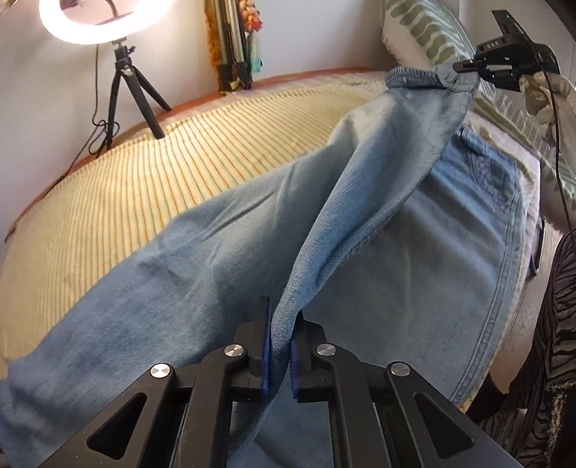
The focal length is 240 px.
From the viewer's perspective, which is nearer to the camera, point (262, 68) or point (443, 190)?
point (443, 190)

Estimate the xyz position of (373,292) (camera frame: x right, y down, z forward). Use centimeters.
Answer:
(6.0, 4.0, 15.8)

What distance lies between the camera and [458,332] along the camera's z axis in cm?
13.1

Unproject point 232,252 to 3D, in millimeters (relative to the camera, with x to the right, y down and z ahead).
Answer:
(-35, 12, 147)

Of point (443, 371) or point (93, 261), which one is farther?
point (93, 261)

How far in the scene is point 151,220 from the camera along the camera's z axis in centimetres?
21.3

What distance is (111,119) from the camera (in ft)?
1.06

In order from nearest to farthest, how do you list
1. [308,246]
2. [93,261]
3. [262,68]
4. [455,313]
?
1. [308,246]
2. [455,313]
3. [93,261]
4. [262,68]

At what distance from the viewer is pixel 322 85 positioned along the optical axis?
1.469 ft

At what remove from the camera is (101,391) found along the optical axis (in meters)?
0.09

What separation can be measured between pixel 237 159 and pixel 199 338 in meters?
0.21

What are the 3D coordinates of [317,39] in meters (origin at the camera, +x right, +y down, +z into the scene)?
(0.091, -0.563, 0.519)

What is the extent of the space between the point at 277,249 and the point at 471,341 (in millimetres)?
162

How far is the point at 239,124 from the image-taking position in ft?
1.09

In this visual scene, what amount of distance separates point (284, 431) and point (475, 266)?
19.5 cm

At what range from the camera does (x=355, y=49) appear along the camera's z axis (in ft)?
1.99

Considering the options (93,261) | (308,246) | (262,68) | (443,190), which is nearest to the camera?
(308,246)

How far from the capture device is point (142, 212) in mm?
222

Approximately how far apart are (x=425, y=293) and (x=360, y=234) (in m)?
0.08

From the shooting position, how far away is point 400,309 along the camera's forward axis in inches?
5.80

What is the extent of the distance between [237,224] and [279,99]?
0.33 m

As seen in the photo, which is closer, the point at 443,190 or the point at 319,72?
the point at 443,190

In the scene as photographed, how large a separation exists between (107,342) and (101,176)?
29.0cm
